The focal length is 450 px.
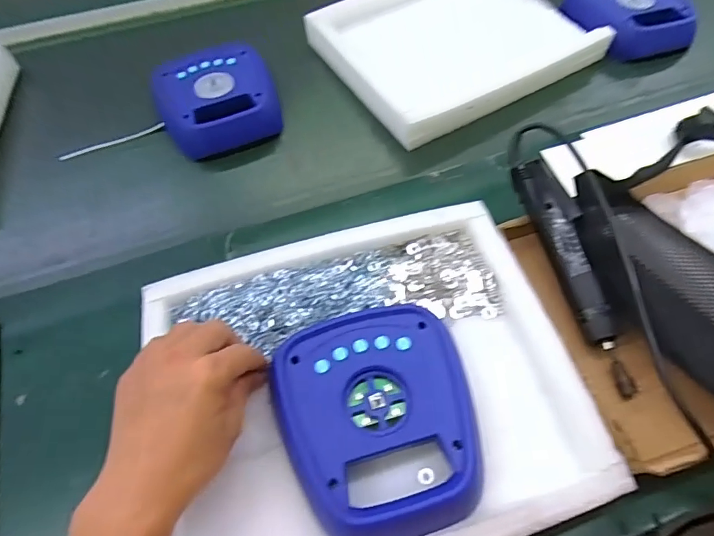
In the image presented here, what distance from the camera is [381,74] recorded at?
65.0 centimetres

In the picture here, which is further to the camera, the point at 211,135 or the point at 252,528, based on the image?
the point at 211,135

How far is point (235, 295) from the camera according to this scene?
1.425ft

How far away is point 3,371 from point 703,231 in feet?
2.353

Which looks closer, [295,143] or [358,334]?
[358,334]

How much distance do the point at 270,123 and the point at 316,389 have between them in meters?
0.382

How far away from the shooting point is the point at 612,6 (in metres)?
0.676

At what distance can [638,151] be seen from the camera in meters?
0.545

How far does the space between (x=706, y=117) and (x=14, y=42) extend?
99.0cm

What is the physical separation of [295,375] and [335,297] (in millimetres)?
95

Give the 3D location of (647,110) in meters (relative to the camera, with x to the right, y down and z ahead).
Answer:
(0.387, -0.210, 0.606)

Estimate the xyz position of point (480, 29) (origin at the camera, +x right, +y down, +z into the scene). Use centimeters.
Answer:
(18.6, -36.0, 68.5)

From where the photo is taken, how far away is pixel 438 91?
0.659 meters

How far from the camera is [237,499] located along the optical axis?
0.358 metres

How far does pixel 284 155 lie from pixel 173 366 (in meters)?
0.356

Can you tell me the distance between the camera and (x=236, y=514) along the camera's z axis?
35.3cm

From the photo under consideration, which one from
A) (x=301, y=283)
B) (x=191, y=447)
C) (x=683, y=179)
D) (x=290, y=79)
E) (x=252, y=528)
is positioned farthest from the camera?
(x=290, y=79)

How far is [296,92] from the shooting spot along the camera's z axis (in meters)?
0.662

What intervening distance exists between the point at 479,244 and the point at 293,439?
26.0 centimetres

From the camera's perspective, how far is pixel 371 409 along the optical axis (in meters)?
0.363

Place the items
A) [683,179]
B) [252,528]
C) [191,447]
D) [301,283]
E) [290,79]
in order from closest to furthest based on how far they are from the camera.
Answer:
[191,447]
[252,528]
[301,283]
[683,179]
[290,79]

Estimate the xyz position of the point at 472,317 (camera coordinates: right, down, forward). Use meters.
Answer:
(0.112, 0.047, 0.438)

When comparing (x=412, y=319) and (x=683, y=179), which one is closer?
(x=412, y=319)
